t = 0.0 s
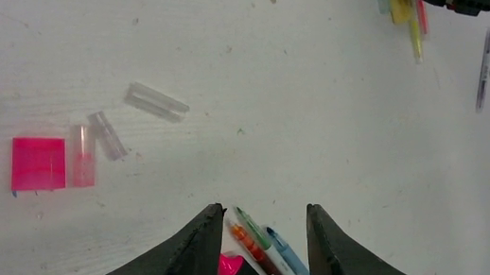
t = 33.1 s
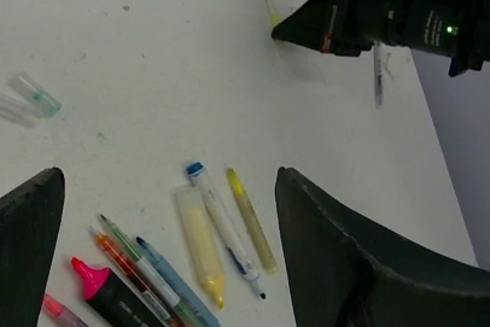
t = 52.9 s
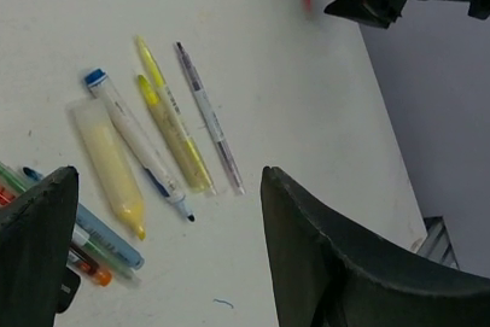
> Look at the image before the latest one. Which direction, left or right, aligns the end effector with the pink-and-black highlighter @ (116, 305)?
Left.
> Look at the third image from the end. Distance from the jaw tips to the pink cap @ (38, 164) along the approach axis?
0.054 meters.
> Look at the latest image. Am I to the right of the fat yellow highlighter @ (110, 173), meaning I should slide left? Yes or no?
Yes.
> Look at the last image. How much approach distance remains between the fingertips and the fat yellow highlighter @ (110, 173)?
0.094 meters.
